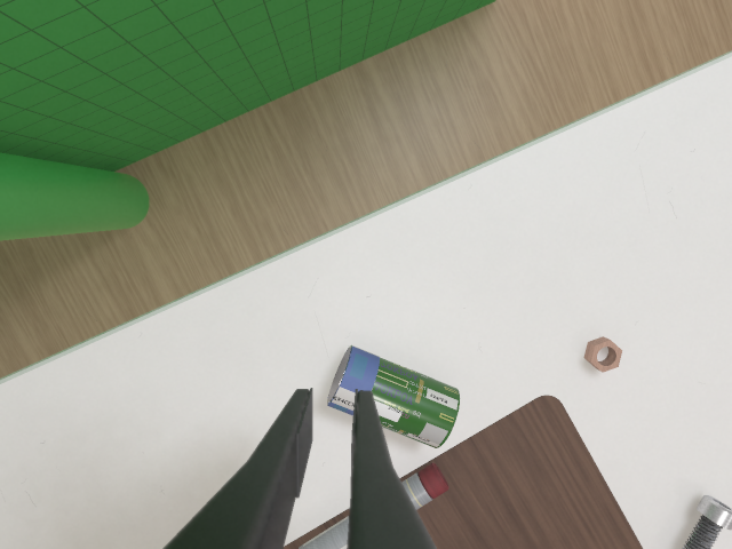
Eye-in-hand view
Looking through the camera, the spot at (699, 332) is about 0.299 m away.
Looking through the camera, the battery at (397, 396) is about 0.260 m away.
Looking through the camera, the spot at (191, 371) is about 0.285 m away.
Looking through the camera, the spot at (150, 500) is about 0.292 m away.
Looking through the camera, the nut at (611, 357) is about 0.294 m away.
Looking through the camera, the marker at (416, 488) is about 0.284 m away.
